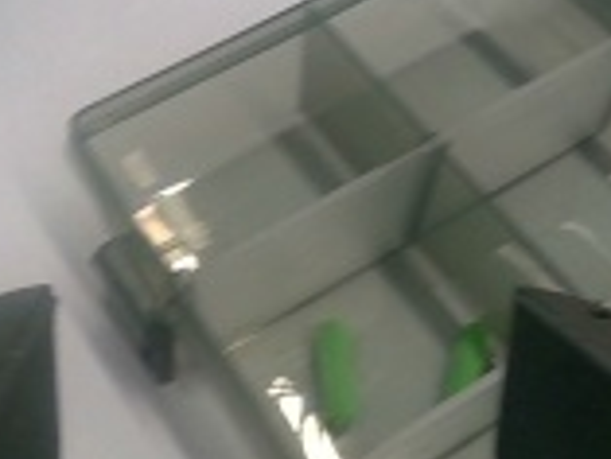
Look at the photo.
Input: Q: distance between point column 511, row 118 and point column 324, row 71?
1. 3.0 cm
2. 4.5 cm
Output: 2
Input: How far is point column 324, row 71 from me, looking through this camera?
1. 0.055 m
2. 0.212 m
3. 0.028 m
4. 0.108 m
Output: 2
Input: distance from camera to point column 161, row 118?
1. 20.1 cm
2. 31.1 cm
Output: 1
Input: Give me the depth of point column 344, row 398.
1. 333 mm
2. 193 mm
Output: 2
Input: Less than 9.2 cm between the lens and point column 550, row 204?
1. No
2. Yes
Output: 1
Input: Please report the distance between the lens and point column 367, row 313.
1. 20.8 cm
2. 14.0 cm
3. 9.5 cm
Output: 1
